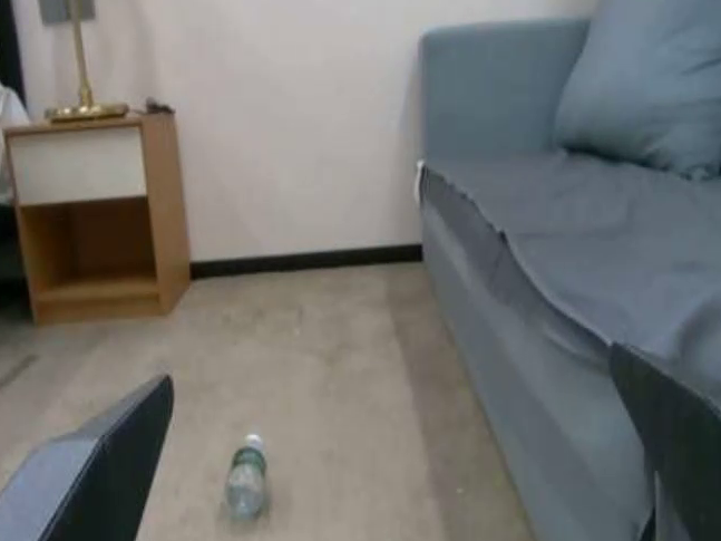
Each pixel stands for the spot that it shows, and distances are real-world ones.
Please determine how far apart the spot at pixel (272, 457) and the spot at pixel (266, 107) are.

4 ft.

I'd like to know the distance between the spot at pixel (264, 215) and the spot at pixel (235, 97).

1 ft.

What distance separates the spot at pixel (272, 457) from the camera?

3 ft.

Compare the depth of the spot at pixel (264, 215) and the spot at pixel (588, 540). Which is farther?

The spot at pixel (264, 215).

